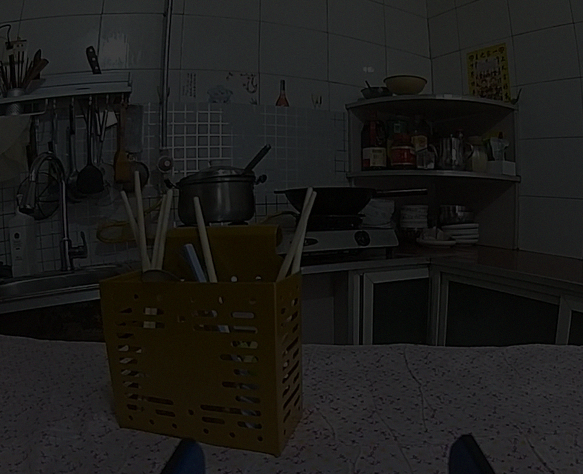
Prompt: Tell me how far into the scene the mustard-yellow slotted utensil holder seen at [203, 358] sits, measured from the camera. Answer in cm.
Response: 31.4 cm

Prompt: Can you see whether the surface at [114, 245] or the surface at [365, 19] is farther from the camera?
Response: the surface at [365, 19]

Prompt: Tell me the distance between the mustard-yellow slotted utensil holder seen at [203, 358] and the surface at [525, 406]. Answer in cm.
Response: 28.8 cm

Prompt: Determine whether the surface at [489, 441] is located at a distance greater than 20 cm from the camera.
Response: yes

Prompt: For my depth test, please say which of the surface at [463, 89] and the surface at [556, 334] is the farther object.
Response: the surface at [463, 89]

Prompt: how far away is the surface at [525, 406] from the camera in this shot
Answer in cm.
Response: 34.4 cm

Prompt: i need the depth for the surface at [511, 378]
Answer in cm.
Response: 40.7 cm

